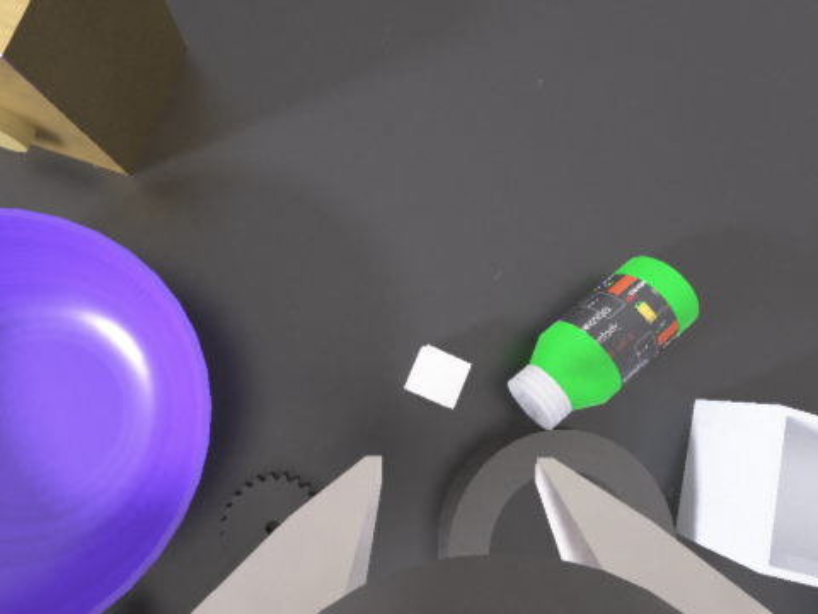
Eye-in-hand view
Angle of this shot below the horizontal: 79°
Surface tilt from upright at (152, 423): 59°
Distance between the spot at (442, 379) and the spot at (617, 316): 3 inches
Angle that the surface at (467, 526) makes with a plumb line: 90°
